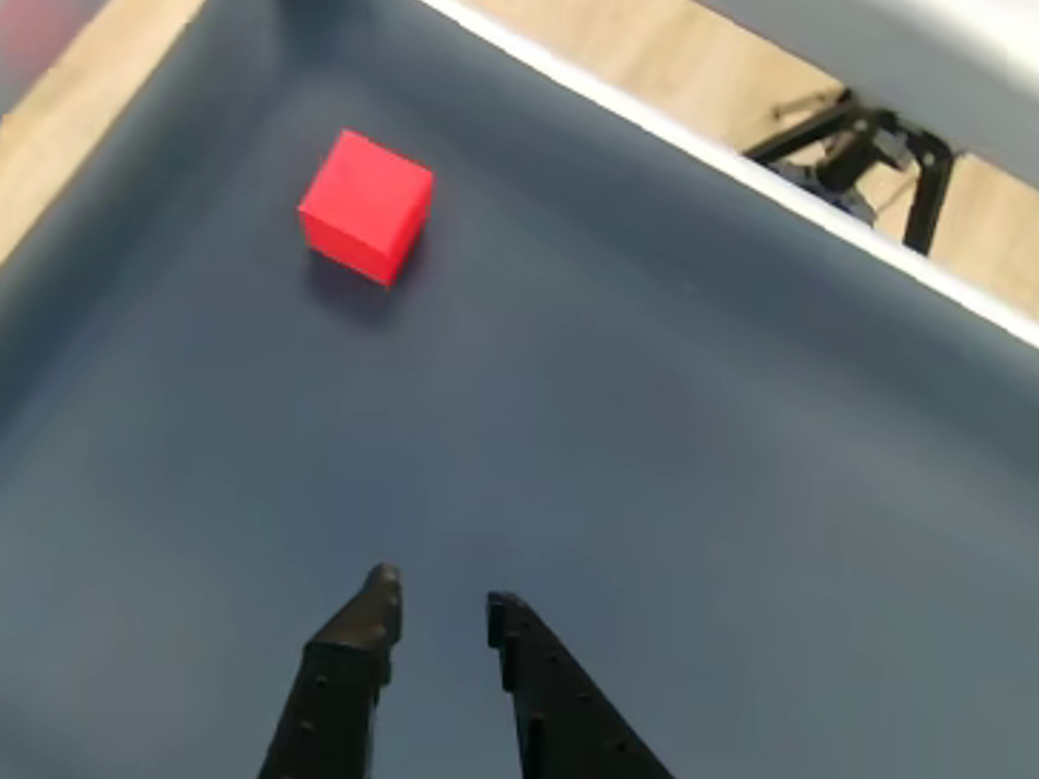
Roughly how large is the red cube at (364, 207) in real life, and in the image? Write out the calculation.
Real size ≈ 3.9 cm
Opposite edges: (339, 259), (393, 152)
Size in pixels = sqrt((393 - 339)^2 + (259 - 152)^2) = 120 px
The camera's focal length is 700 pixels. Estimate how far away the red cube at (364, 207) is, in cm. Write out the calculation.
Distance from the camera = focal length * real size / size in pixels = 700 * 3.9 / 120 = 22.8 cm
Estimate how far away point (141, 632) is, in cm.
21.9
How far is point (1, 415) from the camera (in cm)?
22.1
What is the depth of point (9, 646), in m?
0.216
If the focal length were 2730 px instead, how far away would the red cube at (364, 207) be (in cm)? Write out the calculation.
Distance from the camera = focal length * real size / size in pixels = 2730 * 3.9 / 120 = 88.7 cm
